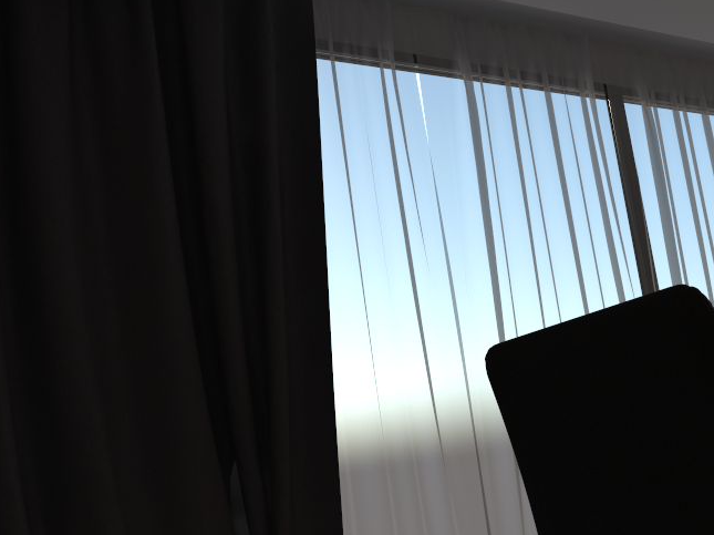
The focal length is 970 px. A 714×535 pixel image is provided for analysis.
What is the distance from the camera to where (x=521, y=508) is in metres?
3.63

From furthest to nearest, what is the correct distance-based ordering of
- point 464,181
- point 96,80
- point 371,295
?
point 464,181, point 371,295, point 96,80

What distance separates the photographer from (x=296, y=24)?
11.4ft

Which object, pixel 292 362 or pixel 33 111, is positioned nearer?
pixel 33 111

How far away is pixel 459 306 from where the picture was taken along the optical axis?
3.76m

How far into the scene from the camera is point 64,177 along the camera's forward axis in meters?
2.91

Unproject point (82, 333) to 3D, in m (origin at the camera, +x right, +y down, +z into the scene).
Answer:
(-0.76, 0.19, 2.82)

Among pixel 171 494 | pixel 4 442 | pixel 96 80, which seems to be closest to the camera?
pixel 4 442

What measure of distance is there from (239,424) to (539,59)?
7.35 ft

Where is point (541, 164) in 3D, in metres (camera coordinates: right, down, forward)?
(0.81, -0.45, 4.22)

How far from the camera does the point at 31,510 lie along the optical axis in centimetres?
271

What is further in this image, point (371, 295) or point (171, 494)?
point (371, 295)

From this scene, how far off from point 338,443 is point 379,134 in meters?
1.20

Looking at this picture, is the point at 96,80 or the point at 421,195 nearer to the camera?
the point at 96,80

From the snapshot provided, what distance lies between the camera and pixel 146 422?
2920 millimetres

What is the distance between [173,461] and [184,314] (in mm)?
434

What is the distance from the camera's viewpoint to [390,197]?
12.2ft

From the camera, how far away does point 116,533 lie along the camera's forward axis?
8.94ft

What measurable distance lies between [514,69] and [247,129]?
57.3 inches

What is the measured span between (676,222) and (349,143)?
5.79 ft

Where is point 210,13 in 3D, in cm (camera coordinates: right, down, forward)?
(-47, -83, 326)

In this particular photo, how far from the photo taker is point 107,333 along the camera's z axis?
294 cm

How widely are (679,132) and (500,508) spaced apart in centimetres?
215
